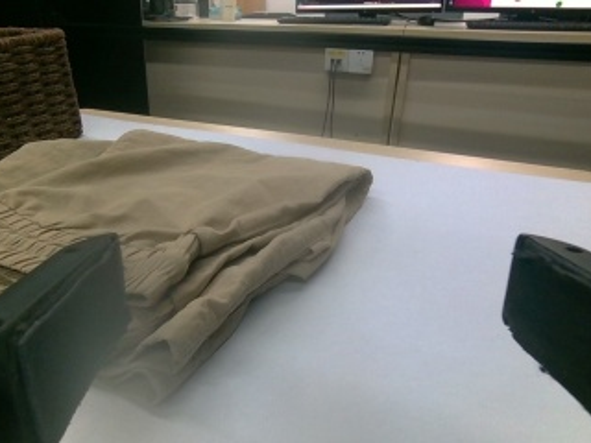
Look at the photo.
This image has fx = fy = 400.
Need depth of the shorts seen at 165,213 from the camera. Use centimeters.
About 27.5 centimeters
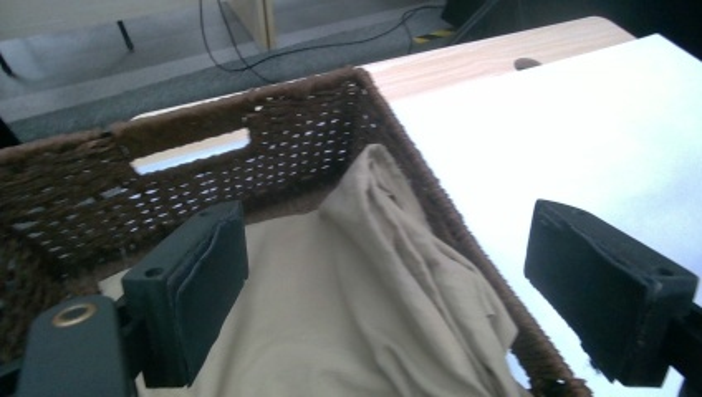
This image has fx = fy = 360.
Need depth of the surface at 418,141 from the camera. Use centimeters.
About 39.9 centimeters
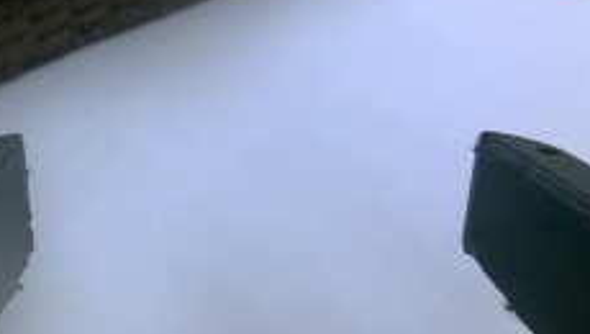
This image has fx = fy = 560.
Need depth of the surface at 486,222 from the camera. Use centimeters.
About 10.2 centimeters
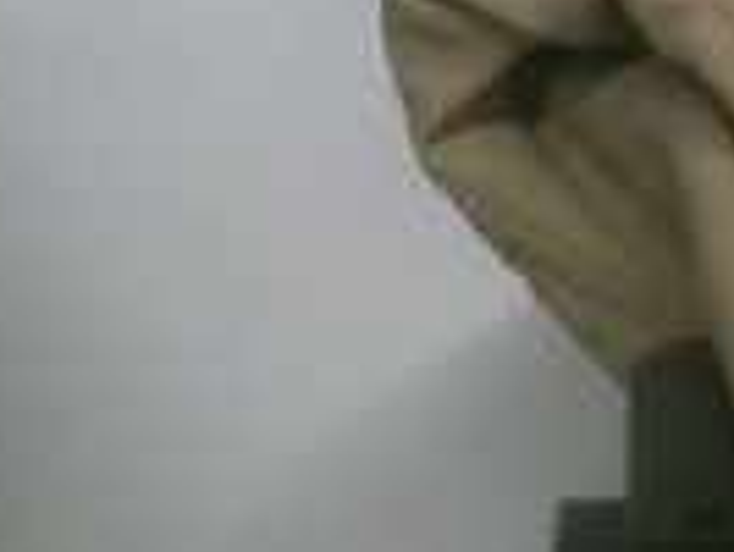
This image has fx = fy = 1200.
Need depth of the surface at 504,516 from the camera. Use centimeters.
About 22.9 centimeters
